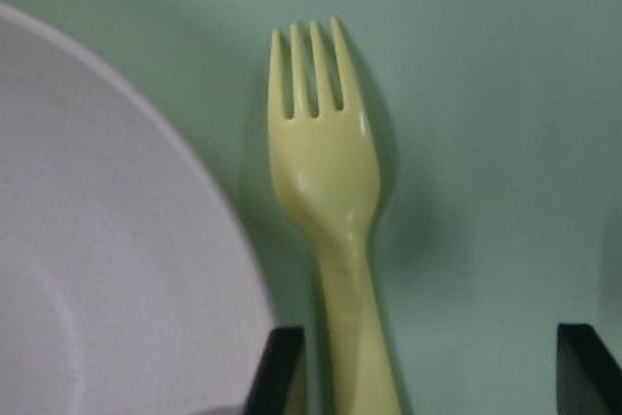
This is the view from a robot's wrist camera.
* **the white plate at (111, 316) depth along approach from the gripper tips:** 19 mm.
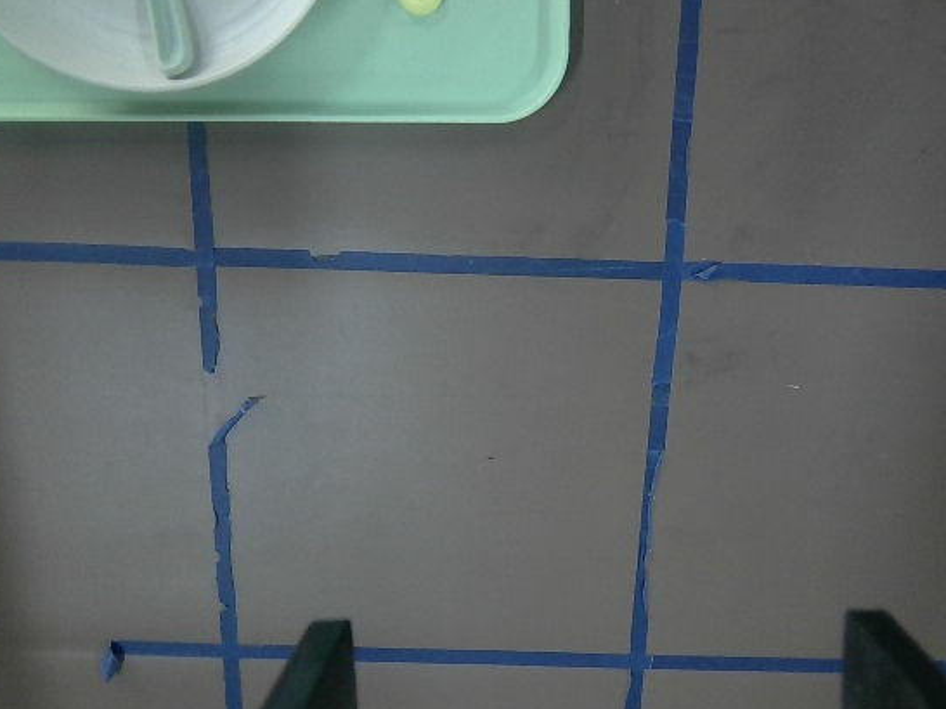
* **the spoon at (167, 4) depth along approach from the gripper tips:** 243 mm.
